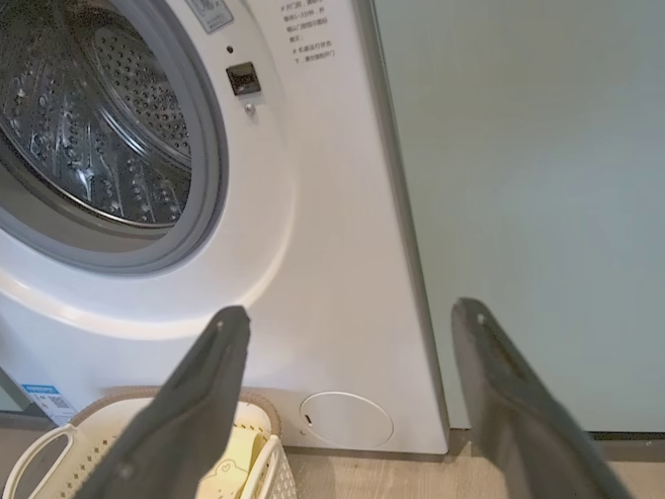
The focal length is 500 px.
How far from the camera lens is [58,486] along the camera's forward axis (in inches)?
22.33

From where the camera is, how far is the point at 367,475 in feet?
1.952

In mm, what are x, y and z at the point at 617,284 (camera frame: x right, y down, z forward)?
(223, 28, 377)

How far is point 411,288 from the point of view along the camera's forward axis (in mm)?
425

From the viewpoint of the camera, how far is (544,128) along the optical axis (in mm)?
320

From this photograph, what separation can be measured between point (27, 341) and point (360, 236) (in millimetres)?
471

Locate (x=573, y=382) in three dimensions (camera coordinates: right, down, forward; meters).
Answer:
(0.223, 0.124, 0.448)

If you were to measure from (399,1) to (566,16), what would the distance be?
98 millimetres

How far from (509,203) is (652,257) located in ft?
0.379

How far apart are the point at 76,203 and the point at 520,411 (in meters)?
0.586

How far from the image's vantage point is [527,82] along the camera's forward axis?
306 mm

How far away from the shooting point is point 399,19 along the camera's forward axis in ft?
0.992

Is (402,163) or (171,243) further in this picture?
(171,243)

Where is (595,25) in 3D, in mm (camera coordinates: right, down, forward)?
(152, -130, 279)

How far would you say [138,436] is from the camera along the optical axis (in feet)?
0.235

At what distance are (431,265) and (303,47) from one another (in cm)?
19.5

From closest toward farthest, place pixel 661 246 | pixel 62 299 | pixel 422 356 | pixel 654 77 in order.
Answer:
pixel 654 77
pixel 661 246
pixel 422 356
pixel 62 299

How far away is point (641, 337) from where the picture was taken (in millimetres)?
401

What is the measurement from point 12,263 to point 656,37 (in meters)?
0.629

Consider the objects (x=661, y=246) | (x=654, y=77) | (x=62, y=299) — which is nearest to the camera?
(x=654, y=77)

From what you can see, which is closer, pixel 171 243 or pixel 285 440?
pixel 171 243

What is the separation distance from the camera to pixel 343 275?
433 millimetres

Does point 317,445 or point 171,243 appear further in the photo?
point 317,445
